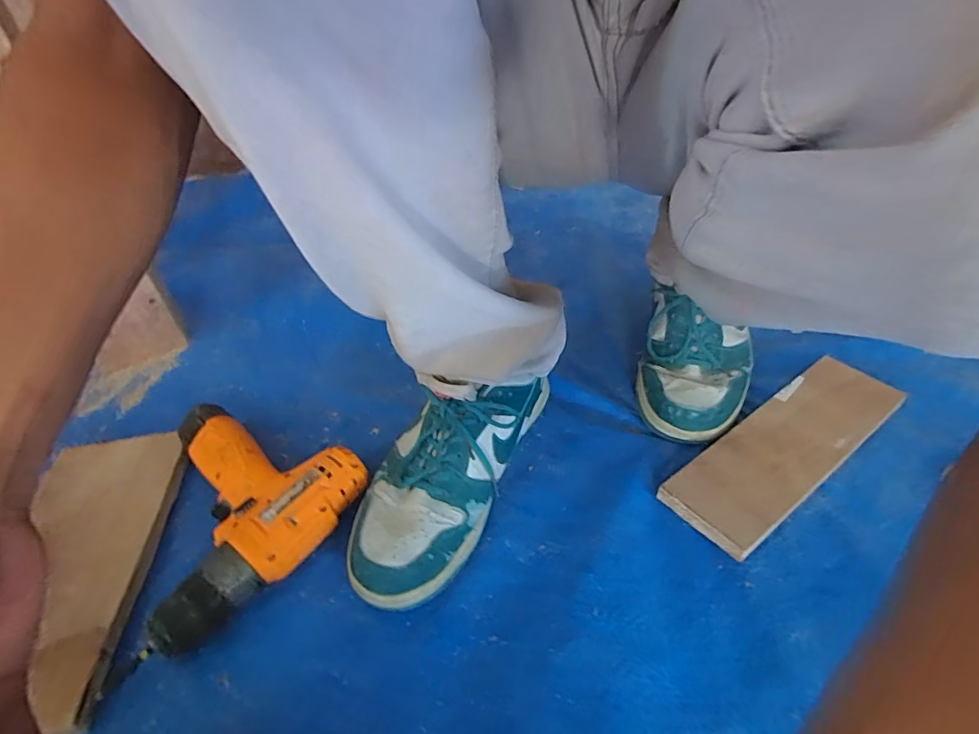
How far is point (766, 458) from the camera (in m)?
0.43
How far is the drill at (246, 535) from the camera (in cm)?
42.2
